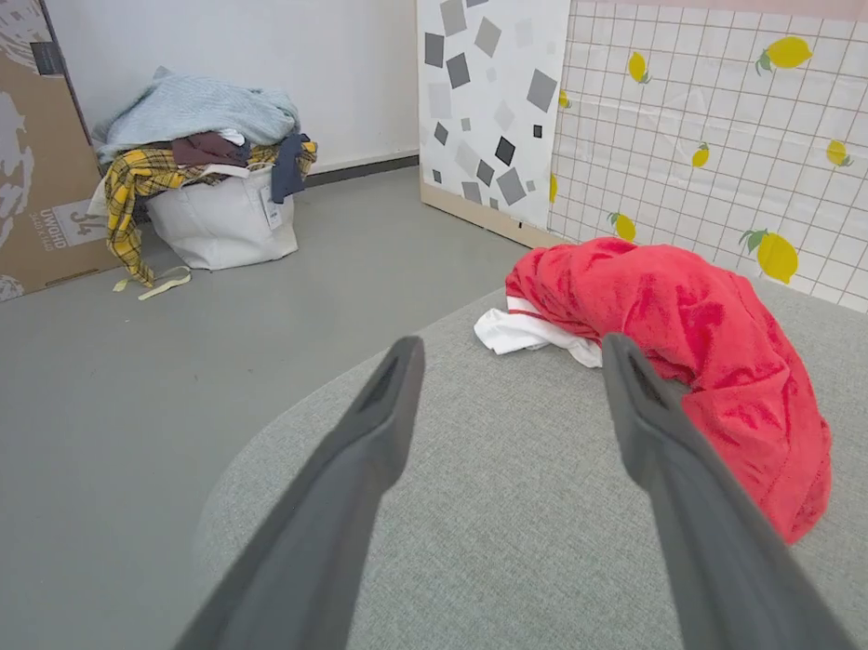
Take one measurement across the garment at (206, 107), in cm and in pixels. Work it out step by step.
Physical span ≈ 40.7 cm
Edge pixels: (115, 118), (288, 99)
Span in pixels = √((288 - 115)² + (118 - 99)²) = 174 px
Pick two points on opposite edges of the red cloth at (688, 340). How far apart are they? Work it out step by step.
Physical span ≈ 20.2 cm
Edge pixels: (580, 245), (830, 466)
Span in pixels = √((830 - 580)² + (466 - 245)²) = 334 px
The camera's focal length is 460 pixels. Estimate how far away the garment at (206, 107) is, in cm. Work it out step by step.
Depth = focal length · physical span / span in pixels = 460 · 40.7 / 174 = 107.6 cm
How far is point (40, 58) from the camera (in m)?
0.91
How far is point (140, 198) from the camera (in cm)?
111.2
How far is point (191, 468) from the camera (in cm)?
71.2
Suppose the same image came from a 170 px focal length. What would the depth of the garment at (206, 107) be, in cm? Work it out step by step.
Depth = focal length · physical span / span in pixels = 170 · 40.7 / 174 = 39.8 cm
